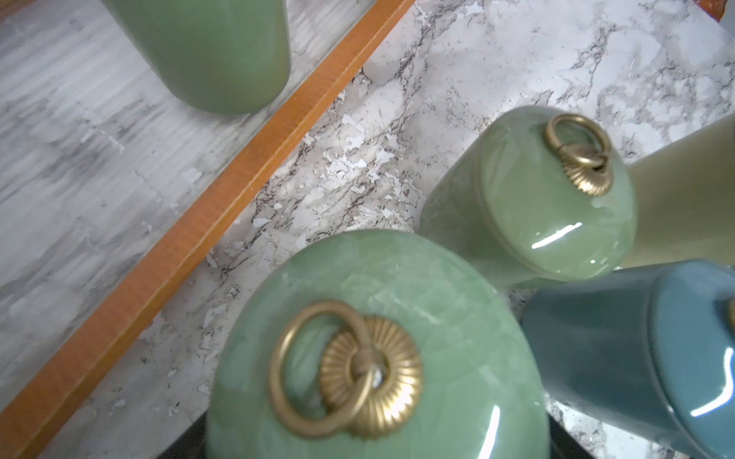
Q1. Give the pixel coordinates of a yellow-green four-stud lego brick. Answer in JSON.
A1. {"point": null}

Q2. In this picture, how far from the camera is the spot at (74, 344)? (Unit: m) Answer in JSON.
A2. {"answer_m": 0.107}

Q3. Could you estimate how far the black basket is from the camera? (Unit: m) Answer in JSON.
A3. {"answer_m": null}

